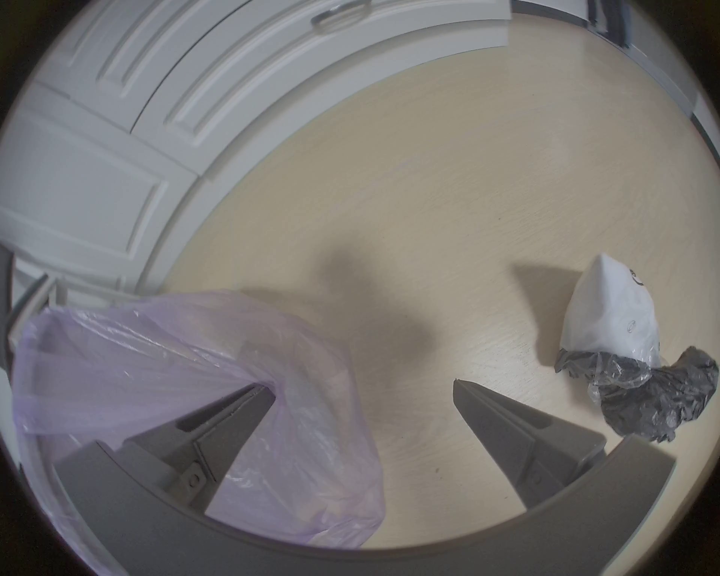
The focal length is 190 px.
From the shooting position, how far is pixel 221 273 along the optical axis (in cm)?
32.3

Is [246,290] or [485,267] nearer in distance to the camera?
[485,267]

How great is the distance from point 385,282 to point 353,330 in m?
0.060

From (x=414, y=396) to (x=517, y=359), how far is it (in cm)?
9.9

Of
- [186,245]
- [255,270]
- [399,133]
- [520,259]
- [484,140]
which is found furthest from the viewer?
[186,245]

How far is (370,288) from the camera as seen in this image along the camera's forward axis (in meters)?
0.204

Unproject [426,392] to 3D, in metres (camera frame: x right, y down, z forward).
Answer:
(0.062, 0.096, 0.162)

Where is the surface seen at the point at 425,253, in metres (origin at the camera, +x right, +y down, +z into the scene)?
(0.066, -0.035, 0.187)

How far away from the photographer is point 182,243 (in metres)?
0.429

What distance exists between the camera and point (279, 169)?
12.50 inches

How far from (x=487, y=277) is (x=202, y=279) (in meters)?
0.503

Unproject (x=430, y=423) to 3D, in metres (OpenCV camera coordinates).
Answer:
(0.066, 0.125, 0.153)

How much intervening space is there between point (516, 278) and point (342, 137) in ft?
1.047

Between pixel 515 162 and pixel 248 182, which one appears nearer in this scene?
pixel 515 162

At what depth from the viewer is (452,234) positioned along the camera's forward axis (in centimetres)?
18.0

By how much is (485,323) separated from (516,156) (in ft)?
0.655

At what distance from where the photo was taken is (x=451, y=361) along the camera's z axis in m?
0.159

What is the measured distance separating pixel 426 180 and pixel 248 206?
1.058ft

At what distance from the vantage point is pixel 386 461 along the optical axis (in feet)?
0.518

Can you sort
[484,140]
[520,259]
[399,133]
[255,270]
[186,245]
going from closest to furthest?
1. [520,259]
2. [484,140]
3. [399,133]
4. [255,270]
5. [186,245]

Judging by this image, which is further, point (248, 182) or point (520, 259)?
point (248, 182)

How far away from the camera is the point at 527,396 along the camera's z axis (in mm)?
123

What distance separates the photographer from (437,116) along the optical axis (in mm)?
211
